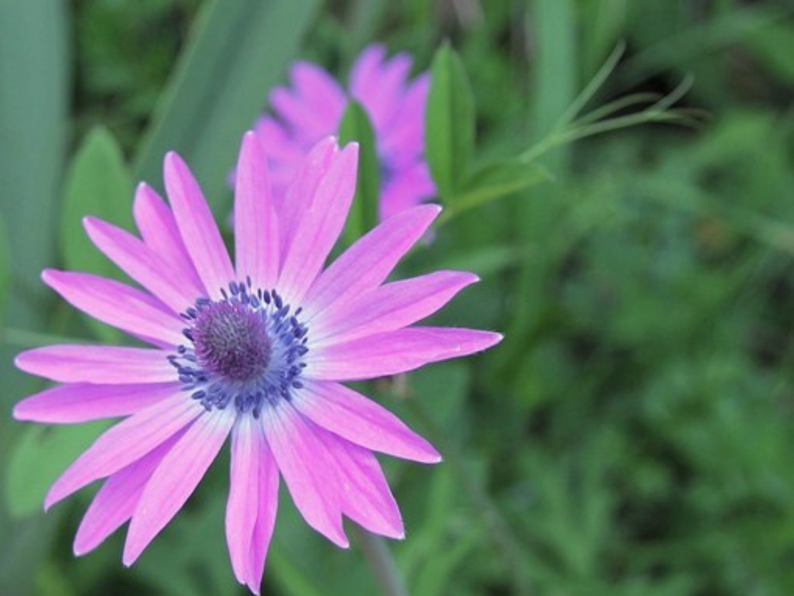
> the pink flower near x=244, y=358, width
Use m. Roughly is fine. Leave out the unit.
0.05
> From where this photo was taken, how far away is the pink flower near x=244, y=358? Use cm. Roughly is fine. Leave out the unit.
24
